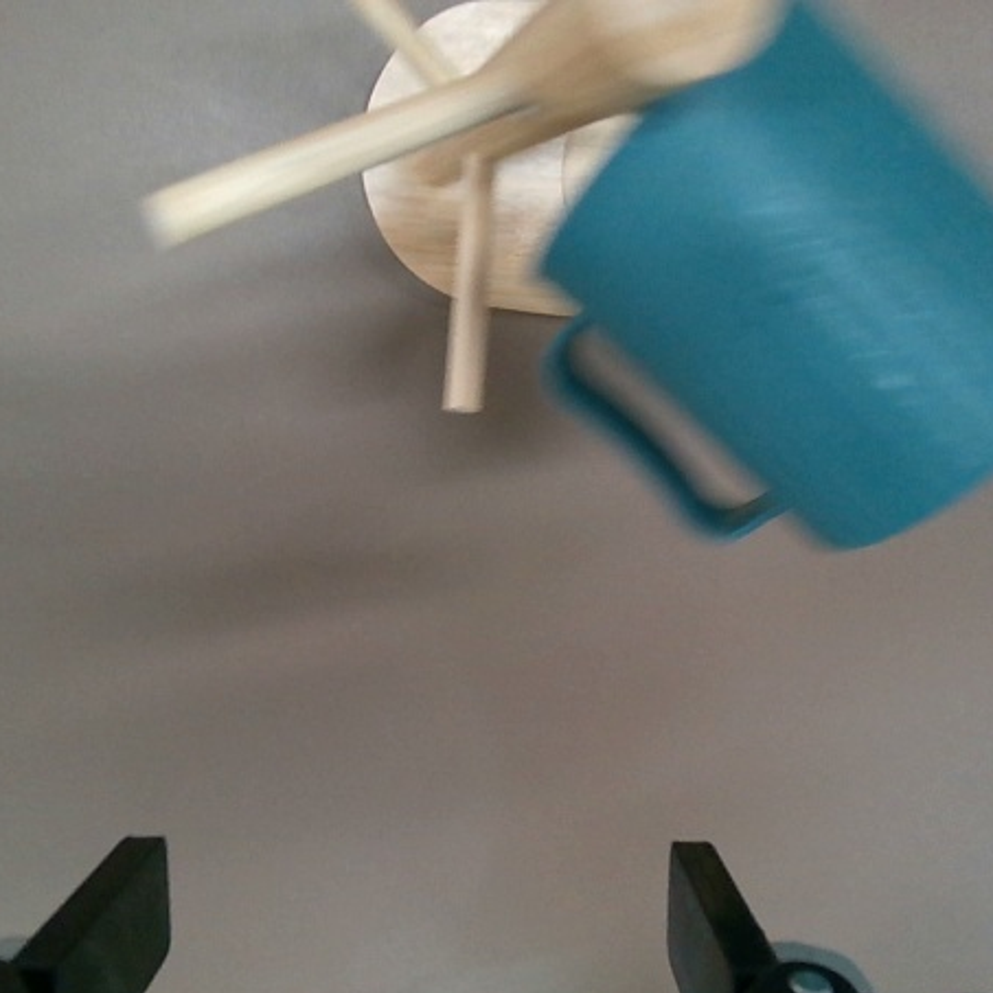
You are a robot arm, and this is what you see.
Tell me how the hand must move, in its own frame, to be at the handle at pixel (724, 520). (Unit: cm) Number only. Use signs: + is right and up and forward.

+8.1, +5.9, +8.3

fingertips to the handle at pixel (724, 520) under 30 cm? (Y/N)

Y

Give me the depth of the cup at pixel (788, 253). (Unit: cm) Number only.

16.1

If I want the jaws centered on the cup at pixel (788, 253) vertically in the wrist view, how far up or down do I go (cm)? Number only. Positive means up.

+11.6

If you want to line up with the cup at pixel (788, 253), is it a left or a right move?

right

